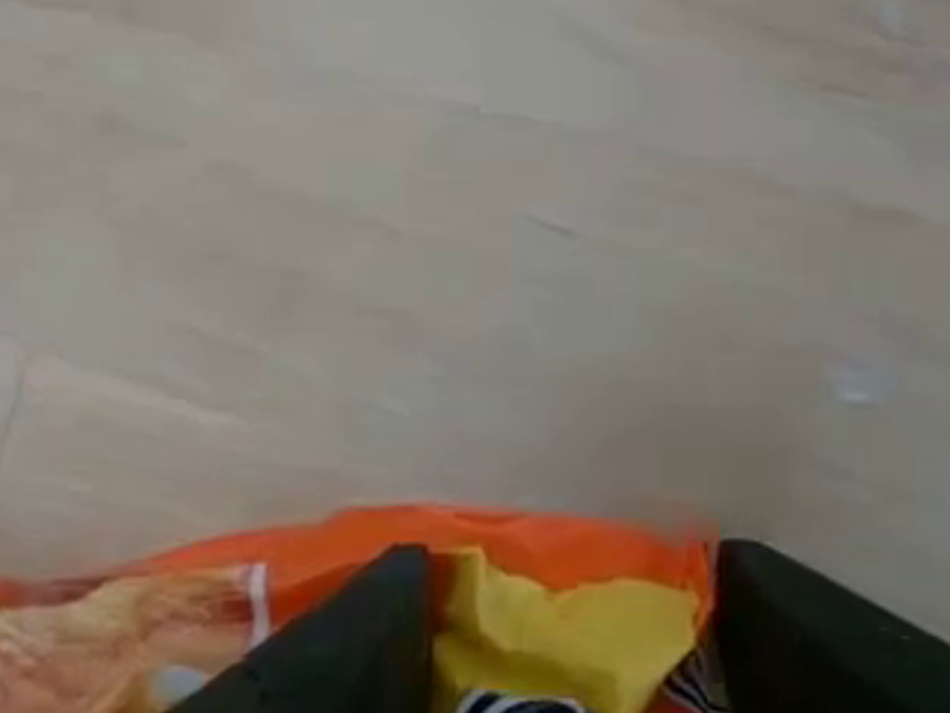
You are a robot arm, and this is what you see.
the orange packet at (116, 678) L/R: left
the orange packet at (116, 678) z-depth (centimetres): 8.8
